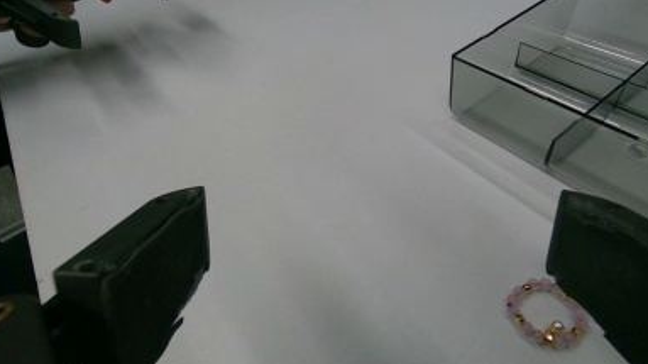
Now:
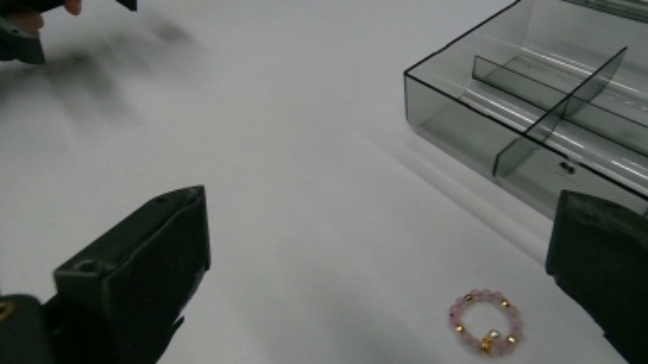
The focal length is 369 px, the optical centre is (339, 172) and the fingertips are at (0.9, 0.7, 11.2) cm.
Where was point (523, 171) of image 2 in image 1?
[575, 160]
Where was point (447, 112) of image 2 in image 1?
[496, 97]
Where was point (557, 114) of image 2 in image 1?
[610, 102]
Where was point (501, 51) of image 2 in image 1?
[543, 40]
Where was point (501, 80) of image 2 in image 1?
[547, 68]
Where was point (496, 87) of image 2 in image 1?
[541, 75]
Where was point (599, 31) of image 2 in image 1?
out of view
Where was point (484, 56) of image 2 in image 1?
[529, 43]
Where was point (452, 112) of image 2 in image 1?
[502, 96]
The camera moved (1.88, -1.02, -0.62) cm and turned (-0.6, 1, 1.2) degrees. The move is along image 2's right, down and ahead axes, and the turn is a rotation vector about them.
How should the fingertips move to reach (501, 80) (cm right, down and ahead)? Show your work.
In image 1: (547, 68)
Lens distortion: small
With the camera's turn undone = (547, 68) rotated by (0.6, -1, -1.2) degrees = (537, 61)
Disparity in x = 537 - 501 = 36 px
Pixels from centre = 537 - 339 = 198 px
Depth = (focal length * move right - pixels from centre * move ahead) / disparity = (369 * 1.88 - 198 * (-0.62)) / 36 = (693.72 - (-122.76)) / 36 = 816.48 / 36 = 22.7 cm
Right of the camera = (x - centre x) * depth / focal length = (501 - 339) * 22.7 / 369 = 10.0 cm
Down from the camera = (y - centre y) * depth / focal length = (80 - 172) * 22.7 / 369 = -5.7 cm
Offset = (right, down, depth) - fingertips = (10.0, -5.7, 22.7) - (0.9, 0.7, 11.2) = (9.1, -6.4, 11.5) cm
Between the fingers? no
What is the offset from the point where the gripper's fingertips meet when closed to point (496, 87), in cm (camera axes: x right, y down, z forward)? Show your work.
In image 1: (541, 75)
Lens distortion: small
With the camera's turn undone = (541, 75) rotated by (0.6, -1, -1.2) degrees = (531, 68)
Disparity in x = 531 - 496 = 35 px
Pixels from centre = 531 - 339 = 192 px
Depth = (focal length * move right - pixels from centre * move ahead) / disparity = (369 * 1.88 - 192 * (-0.62)) / 35 = (693.72 - (-119.04)) / 35 = 812.76 / 35 = 23.2 cm
Right of the camera = (x - centre x) * depth / focal length = (496 - 339) * 23.2 / 369 = 9.9 cm
Down from the camera = (y - centre y) * depth / focal length = (87 - 172) * 23.2 / 369 = -5.3 cm
Offset = (right, down, depth) - fingertips = (9.9, -5.3, 23.2) - (0.9, 0.7, 11.2) = (9.0, -6.0, 12.0) cm
Between the fingers? no
